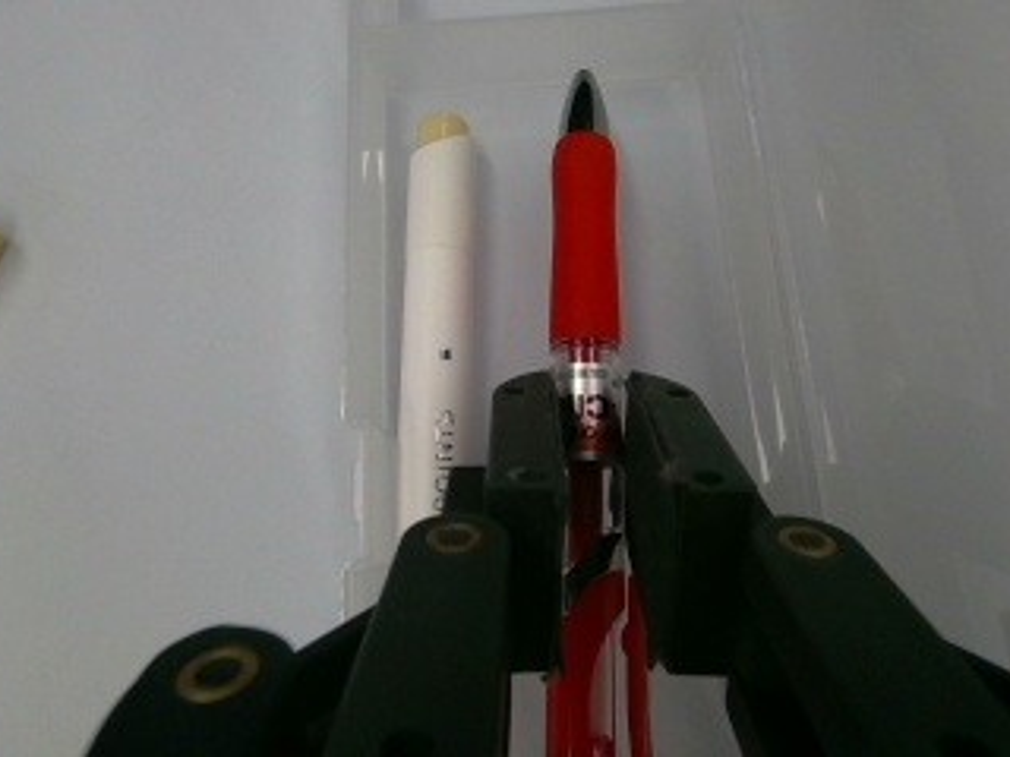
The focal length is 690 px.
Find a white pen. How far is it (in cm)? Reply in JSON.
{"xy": [433, 323], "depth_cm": 11.7}
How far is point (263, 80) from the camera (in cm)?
14.8
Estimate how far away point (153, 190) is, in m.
0.142
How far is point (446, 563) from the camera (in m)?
0.062
